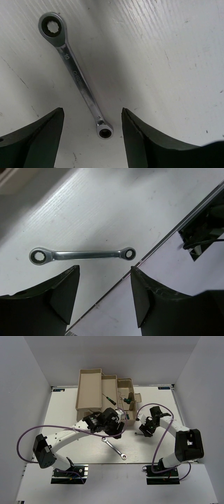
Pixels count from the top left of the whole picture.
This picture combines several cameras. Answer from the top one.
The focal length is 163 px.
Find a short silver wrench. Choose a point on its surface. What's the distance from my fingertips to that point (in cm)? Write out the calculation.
Where the fingertips would meet: at (92, 111), depth ~ 14.9 cm
Short silver wrench: at (75, 74), depth ~ 15.3 cm
Forward = object depth - fingertip depth = 15.3 - 14.9 = 0.4 cm
Right of the fingertips ~ -1.5 cm
Down from the fingertips ~ -3.4 cm
Total distance = sqrt(forward**2 + right**2 + down**2) = sqrt(0.4**2 + (-1.5)**2 + (-3.4)**2) = 3.7 cm
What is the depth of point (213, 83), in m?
0.16
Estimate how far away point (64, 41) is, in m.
0.14
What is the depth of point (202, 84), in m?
0.16
